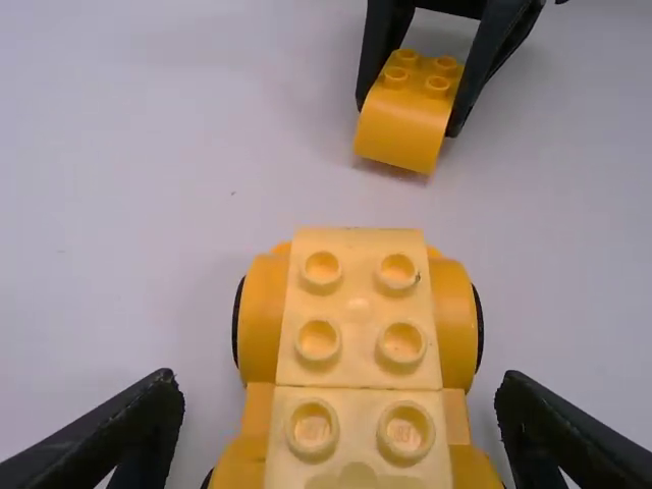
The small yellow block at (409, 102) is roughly 3.2 cm across.
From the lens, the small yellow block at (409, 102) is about 14.8 cm away.
